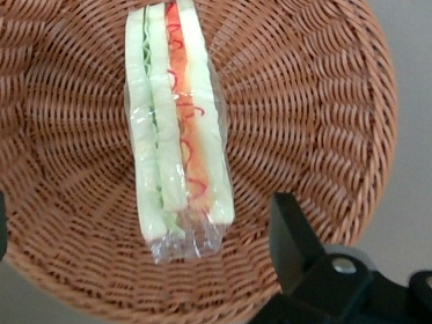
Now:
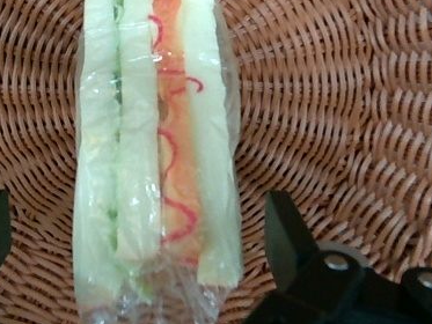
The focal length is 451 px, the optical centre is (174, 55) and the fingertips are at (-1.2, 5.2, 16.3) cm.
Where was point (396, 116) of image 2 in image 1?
[336, 122]
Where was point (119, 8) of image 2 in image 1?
[148, 66]
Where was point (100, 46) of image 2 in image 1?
[140, 91]
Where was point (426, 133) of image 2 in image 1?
[354, 132]
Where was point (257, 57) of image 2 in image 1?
[239, 88]
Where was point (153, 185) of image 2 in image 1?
[181, 169]
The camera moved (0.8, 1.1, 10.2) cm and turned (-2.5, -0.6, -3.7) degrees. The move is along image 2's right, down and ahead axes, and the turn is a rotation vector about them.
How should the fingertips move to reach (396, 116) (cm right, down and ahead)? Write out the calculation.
In image 1: (336, 122)
Lens distortion: small
With the camera's turn undone = (336, 122) rotated by (2.5, 0.6, 3.7) degrees = (336, 113)
Disparity in x = 336 - 396 = -60 px
Pixels from centre = 336 - 174 = 162 px
Depth = (focal length × move right - pixels from centre × move ahead) / disparity = (451 × 0.8 - 162 × 10.2) / (-60) = (360.8 - 1652.4) / (-60) = -1291.6 / (-60) = 21.5 cm
Right of the camera = (x - centre x) × depth / focal length = (396 - 174) × 21.5 / 451 = 10.6 cm
Down from the camera = (y - centre y) × depth / focal length = (116 - 55) × 21.5 / 451 = 2.9 cm
From the fingertips = (right, down, depth) - fingertips = (10.6, 2.9, 21.5) - (-1.2, 5.2, 16.3) = (11.8, -2.3, 5.2) cm
Between the fingers? no
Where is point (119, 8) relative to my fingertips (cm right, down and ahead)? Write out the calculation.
In image 1: (148, 66)
Lens distortion: small
With the camera's turn undone = (148, 66) rotated by (2.5, 0.6, 3.7) degrees = (153, 45)
Disparity in y = 45 - 8 = 37 px
Pixels from centre = 45 - 55 = -10 px
Depth = (focal length × move down - pixels from centre × move ahead) / disparity = (451 × 1.1 - (-10) × 10.2) / 37 = (496.1 - (-102)) / 37 = 598.1 / 37 = 16.2 cm
Right of the camera = (x - centre x) × depth / focal length = (119 - 174) × 16.2 / 451 = -2.0 cm
Down from the camera = (y - centre y) × depth / focal length = (8 - 55) × 16.2 / 451 = -1.7 cm
From the fingertips = (right, down, depth) - fingertips = (-2.0, -1.7, 16.2) - (-1.2, 5.2, 16.3) = (-0.8, -6.9, -0.1) cm
Between the fingers? no
